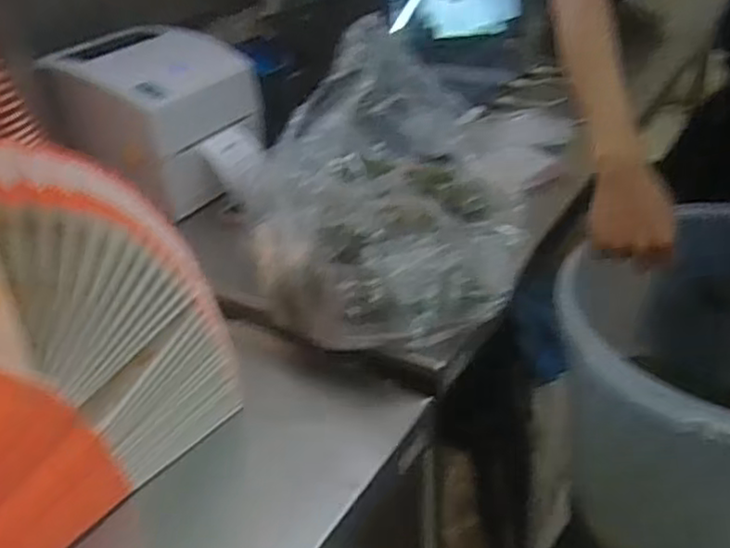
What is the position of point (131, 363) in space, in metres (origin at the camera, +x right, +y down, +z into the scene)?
(-0.161, 0.062, 0.485)

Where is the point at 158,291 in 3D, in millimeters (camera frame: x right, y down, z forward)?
(-142, 12, 484)

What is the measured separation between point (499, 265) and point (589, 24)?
0.905 ft

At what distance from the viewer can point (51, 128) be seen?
2.542 ft

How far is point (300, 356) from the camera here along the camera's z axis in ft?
2.086

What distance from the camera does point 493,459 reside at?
34.56 inches

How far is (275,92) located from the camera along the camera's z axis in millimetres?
1022

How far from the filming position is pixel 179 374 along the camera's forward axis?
0.531m

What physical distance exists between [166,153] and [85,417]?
0.375 metres

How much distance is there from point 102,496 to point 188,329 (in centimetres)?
13.0

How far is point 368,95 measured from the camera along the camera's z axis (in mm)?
730

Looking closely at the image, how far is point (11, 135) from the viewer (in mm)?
682

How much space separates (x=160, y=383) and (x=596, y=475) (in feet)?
1.464

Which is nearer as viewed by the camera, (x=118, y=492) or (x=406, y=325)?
(x=118, y=492)

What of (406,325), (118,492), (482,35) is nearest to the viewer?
(118,492)

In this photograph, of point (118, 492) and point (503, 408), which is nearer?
point (118, 492)

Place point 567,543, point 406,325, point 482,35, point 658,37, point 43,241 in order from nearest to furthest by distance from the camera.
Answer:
point 43,241 < point 406,325 < point 567,543 < point 482,35 < point 658,37

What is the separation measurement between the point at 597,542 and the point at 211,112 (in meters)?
0.614

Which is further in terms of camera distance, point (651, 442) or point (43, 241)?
point (651, 442)

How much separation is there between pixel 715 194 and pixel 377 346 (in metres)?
0.494

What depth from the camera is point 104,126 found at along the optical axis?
0.756m

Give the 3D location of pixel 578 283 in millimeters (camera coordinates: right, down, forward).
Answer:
(202, 9, 669)

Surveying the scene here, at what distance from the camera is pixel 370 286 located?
598 mm
